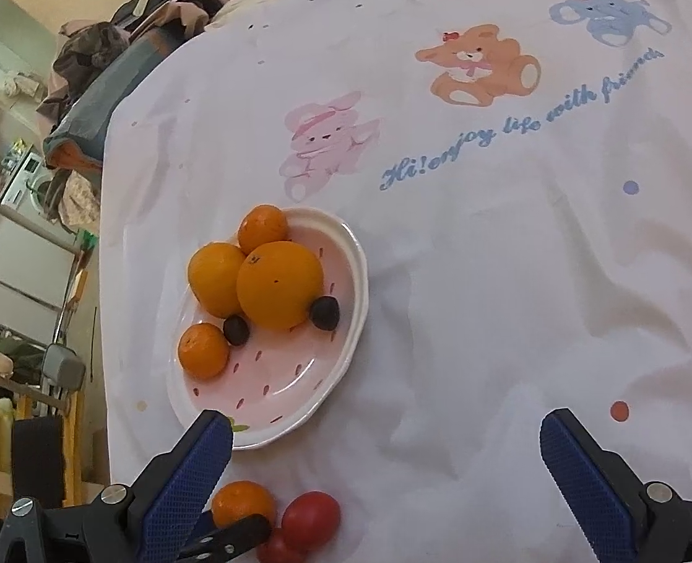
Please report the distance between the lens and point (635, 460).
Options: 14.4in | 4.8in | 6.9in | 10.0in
4.8in
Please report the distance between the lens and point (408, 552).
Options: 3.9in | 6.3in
6.3in
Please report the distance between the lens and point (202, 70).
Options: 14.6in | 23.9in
23.9in
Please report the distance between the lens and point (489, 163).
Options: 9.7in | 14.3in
9.7in
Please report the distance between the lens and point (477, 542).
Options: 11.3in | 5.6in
5.6in
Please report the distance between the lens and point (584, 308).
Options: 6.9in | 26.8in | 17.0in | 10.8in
6.9in
